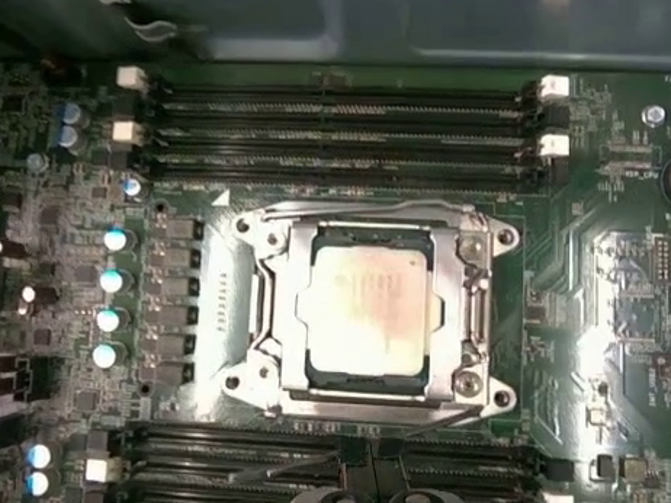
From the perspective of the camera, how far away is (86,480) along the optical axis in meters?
0.190

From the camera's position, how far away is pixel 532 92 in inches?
7.75

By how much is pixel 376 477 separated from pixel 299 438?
71 millimetres

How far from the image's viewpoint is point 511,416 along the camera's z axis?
199 mm

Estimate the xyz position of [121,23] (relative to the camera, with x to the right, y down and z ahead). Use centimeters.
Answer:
(-7.4, -7.9, 19.7)

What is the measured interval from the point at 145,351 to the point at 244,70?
0.361ft

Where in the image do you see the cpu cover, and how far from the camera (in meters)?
(475, 308), 0.197 meters

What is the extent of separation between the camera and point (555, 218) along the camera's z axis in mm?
204

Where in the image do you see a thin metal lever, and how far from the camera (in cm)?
[352,208], 20.4 cm

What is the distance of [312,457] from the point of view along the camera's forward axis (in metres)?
0.199

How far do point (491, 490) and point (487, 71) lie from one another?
147 millimetres

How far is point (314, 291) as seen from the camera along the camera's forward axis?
0.200 m

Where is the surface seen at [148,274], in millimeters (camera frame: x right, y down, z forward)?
(-68, 8, 211)

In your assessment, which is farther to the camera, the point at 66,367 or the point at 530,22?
the point at 66,367

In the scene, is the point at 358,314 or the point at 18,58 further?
the point at 18,58

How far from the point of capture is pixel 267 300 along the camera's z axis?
0.666 ft

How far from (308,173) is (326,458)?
0.099m

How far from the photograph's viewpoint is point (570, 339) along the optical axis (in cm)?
20.0
